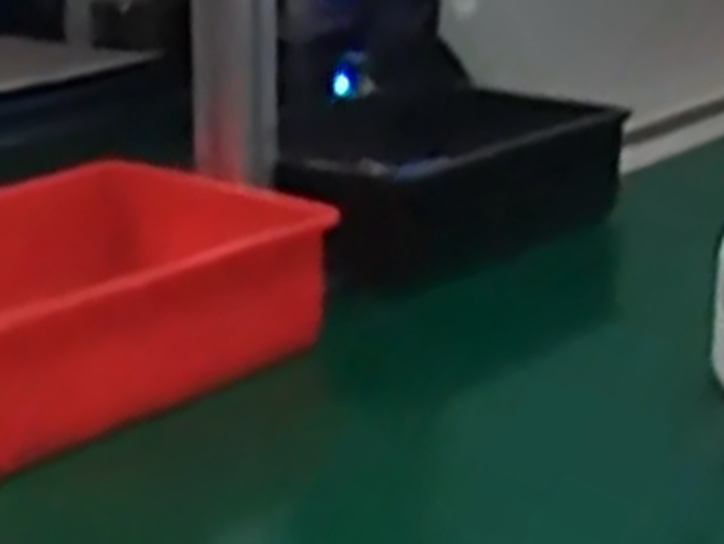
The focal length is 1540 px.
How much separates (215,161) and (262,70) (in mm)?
76

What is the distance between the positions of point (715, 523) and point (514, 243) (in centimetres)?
22.7

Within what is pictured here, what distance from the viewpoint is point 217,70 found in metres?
1.050

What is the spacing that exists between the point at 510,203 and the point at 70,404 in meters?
0.366

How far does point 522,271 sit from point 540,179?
0.358 ft

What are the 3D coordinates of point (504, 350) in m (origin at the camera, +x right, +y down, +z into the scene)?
(0.105, 0.058, 1.157)

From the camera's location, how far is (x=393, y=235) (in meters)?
1.010

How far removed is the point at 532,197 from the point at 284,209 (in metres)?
0.219

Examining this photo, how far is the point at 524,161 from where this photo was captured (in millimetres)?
1001

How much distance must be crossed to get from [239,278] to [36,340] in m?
0.131

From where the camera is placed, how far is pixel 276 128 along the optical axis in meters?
0.992

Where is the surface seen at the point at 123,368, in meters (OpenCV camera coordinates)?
(-0.123, 0.050, 0.794)

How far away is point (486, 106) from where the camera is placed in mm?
1206

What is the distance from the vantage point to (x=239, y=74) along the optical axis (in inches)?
40.72

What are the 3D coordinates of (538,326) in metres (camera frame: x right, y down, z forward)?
(0.131, 0.041, 1.168)

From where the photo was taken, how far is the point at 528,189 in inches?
40.39

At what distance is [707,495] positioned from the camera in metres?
1.007

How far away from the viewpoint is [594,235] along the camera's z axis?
3.802 feet
